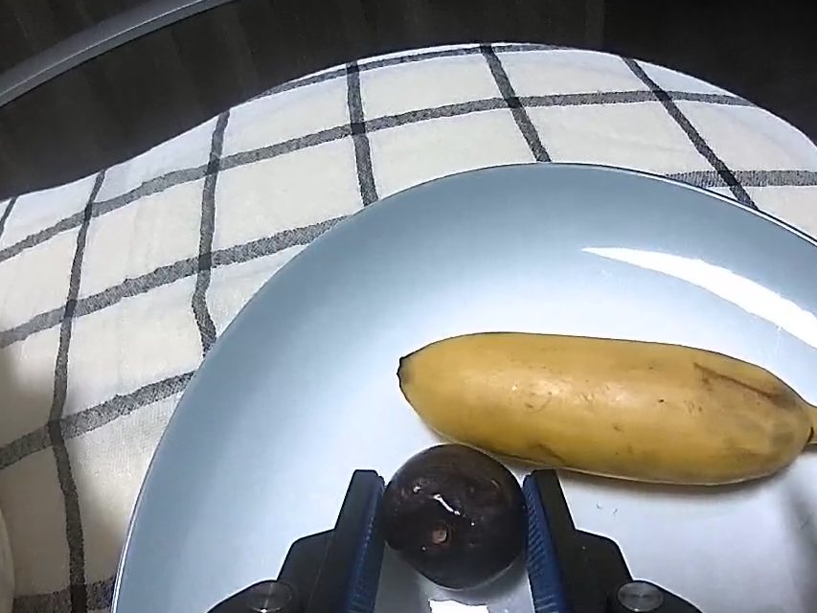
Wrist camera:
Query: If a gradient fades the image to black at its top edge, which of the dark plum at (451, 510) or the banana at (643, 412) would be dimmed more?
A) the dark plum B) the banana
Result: B) the banana
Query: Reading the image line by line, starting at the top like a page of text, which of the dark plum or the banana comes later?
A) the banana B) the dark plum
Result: B) the dark plum
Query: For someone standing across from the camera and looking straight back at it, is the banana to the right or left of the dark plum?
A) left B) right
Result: A) left
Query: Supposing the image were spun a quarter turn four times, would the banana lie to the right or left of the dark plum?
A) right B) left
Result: A) right
